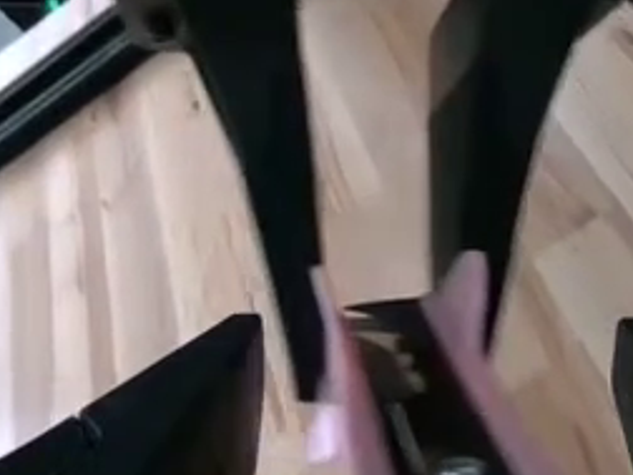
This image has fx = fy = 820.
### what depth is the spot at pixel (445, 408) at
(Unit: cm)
10.1cm

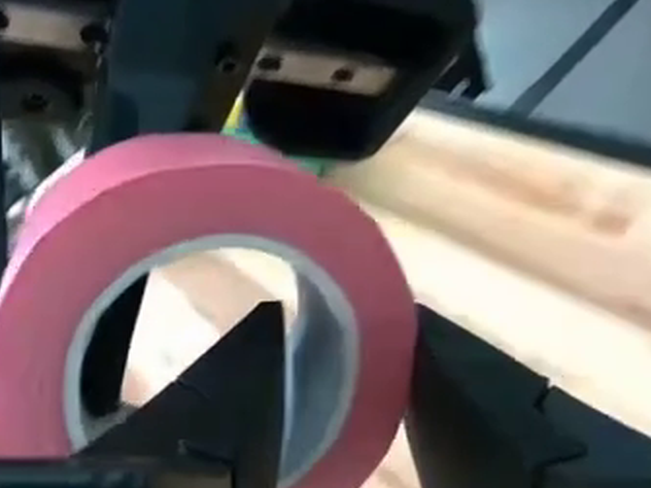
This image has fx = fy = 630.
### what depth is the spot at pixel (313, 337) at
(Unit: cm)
10.3cm

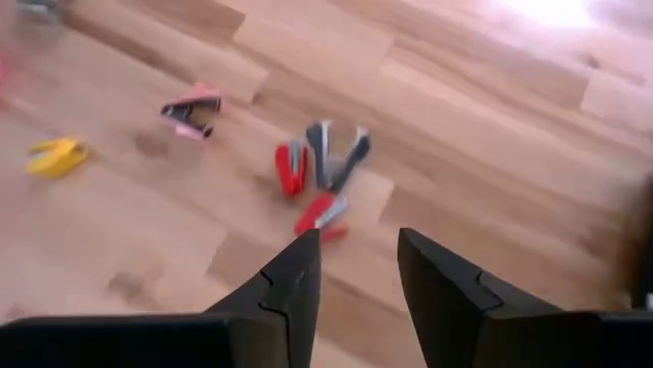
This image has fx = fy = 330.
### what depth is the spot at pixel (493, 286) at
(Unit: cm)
6.7cm

